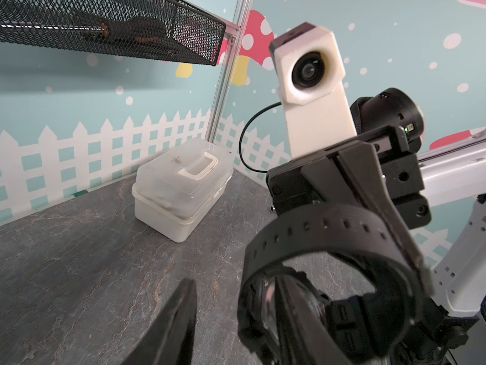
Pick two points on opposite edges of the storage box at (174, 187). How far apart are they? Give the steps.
True size ≈ 26.8 cm
Opposite edges: (146, 223), (211, 143)
Size in pixels = √((211 − 146)² + (223 − 143)²) = 103 px
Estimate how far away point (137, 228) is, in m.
0.474
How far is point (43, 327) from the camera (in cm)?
29.5
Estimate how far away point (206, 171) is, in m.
0.512
